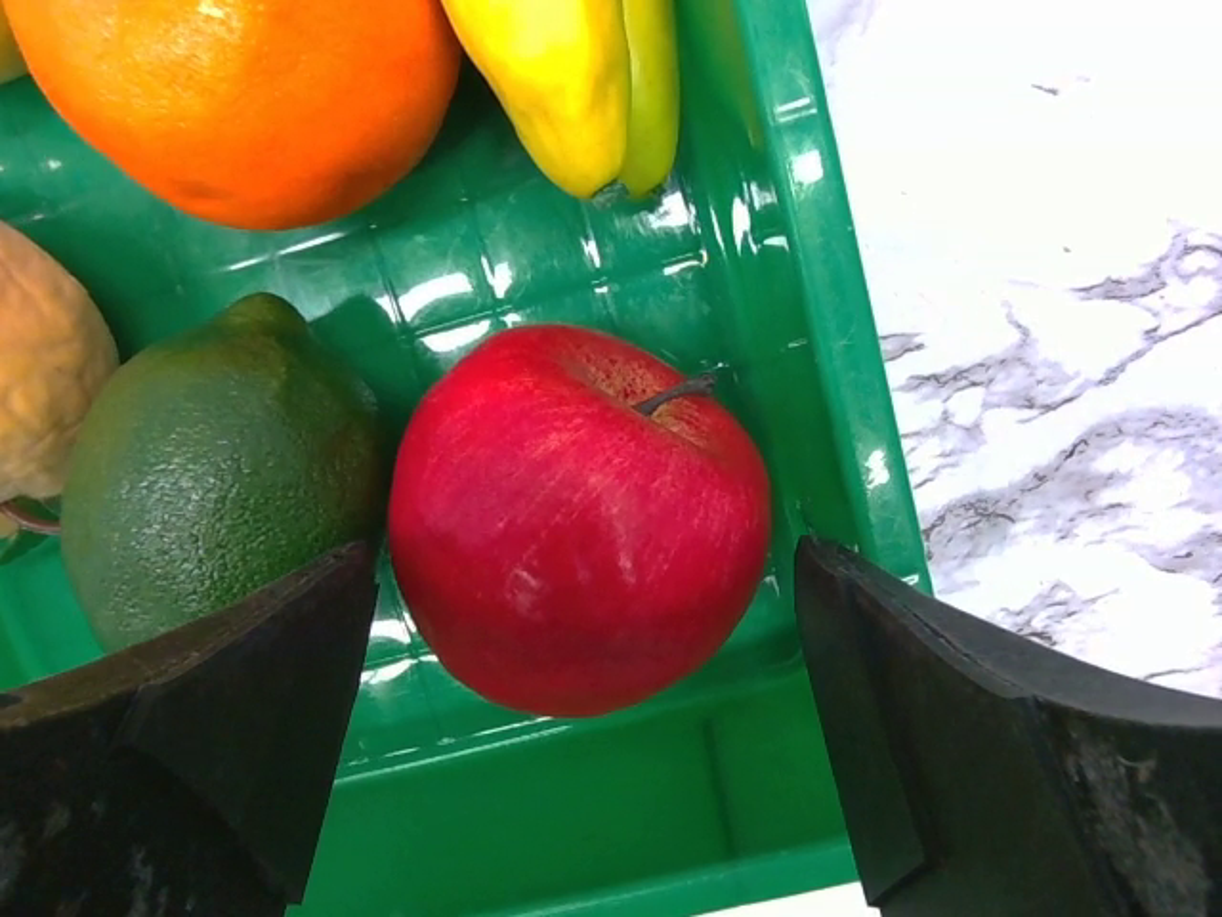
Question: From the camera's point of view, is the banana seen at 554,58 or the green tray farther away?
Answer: the green tray

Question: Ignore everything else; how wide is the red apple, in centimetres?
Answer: 7.1 centimeters

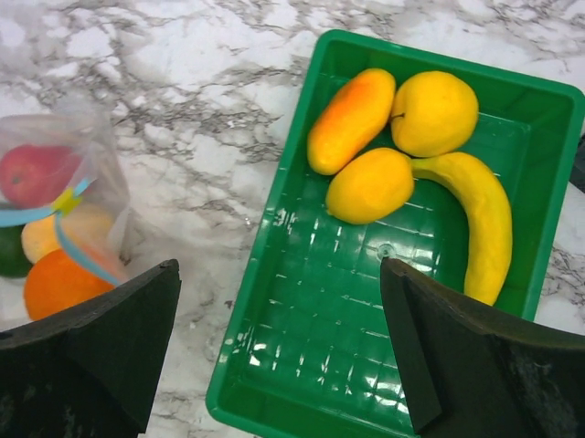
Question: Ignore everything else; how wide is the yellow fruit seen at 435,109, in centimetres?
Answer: 7.6 centimeters

